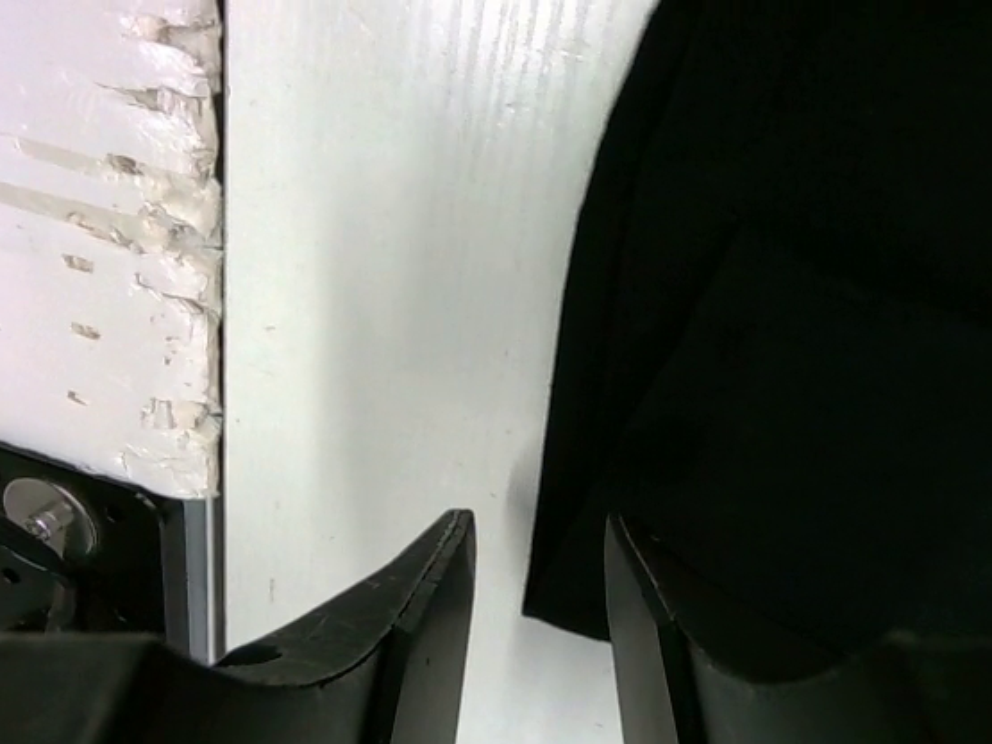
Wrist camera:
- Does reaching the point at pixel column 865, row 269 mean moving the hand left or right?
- right
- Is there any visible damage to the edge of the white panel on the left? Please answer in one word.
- Yes
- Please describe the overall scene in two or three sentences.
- A piece of black fabric lies on a white surface, covering much of the right side of the view, with two dark gripper fingers at the bottom. On the left is another white panel with a chipped and worn edge, and below it is a dark assembly with a round metal fitting.
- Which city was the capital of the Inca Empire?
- Cusco
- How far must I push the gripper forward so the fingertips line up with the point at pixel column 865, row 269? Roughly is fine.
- 3 cm
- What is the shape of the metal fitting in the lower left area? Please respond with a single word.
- Round
